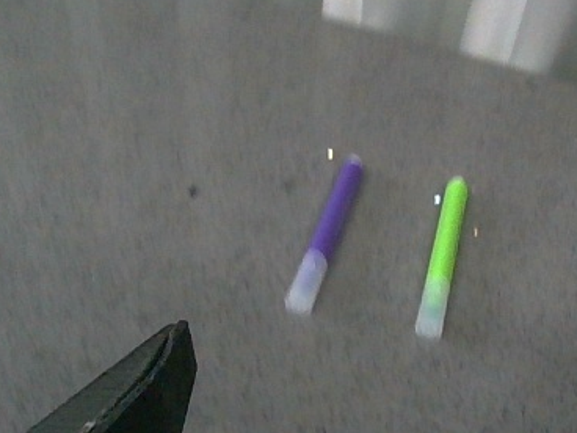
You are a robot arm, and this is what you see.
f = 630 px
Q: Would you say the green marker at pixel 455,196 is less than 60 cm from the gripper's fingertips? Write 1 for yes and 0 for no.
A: 1
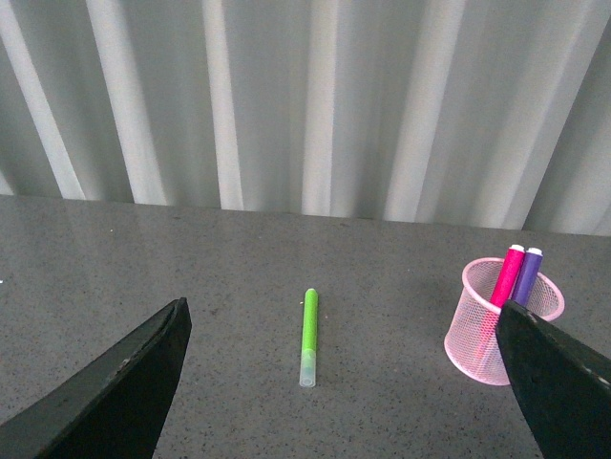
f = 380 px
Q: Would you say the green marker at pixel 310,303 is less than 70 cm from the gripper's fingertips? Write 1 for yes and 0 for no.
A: 1
